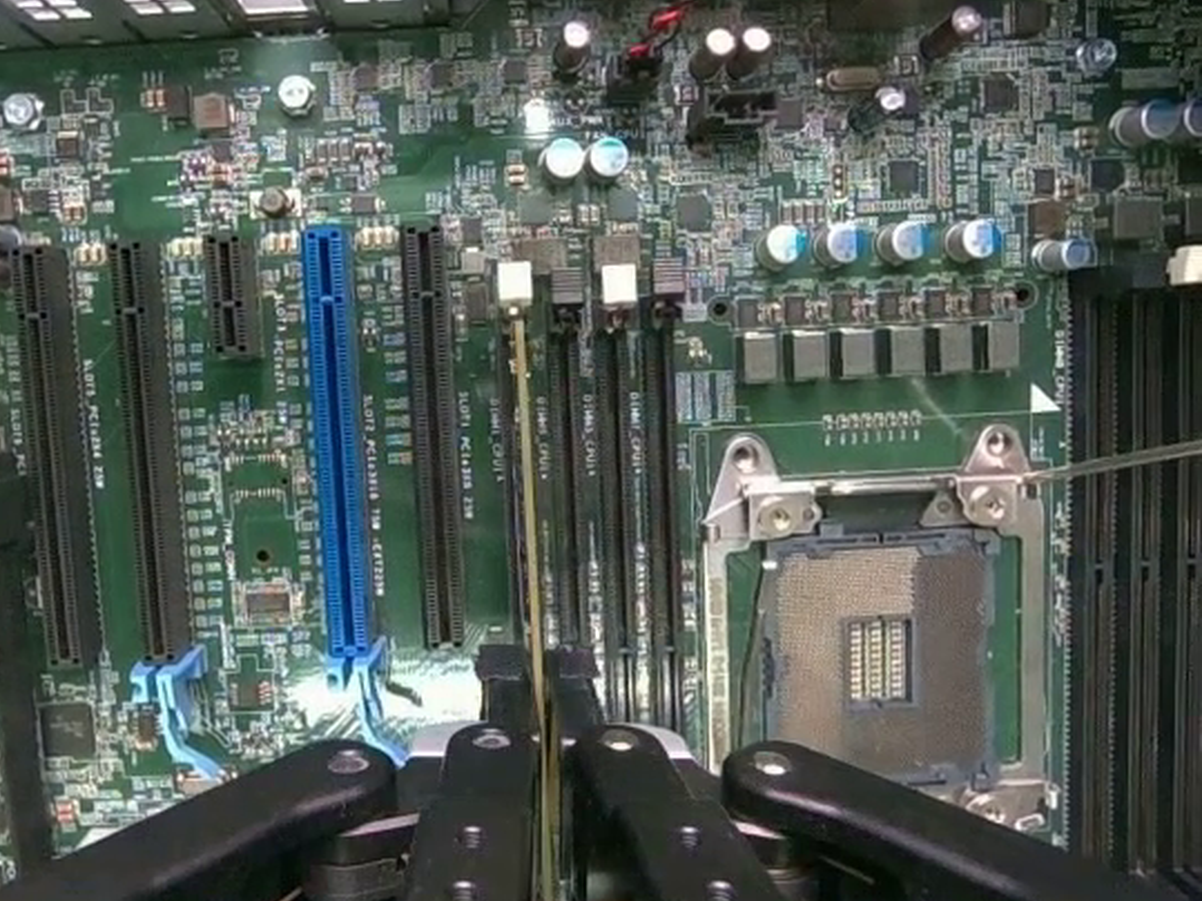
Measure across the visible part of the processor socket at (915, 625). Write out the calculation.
Physical size ≈ 7.9 cm
Opposite edges: (706, 630), (1054, 622)
Apparent size = √((1054 − 706)² + (630 − 622)²) = 348 px
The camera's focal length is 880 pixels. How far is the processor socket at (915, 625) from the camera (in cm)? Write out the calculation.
Distance from the camera = focal length × physical size / apparent size = 880 × 7.9 / 348 = 20.0 cm
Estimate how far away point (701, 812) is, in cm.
9.0
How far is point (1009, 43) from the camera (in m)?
0.187
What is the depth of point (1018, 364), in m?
0.185
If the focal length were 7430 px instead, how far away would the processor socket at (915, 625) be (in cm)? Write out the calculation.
Distance from the camera = focal length × physical size / apparent size = 7430 × 7.9 / 348 = 168.7 cm
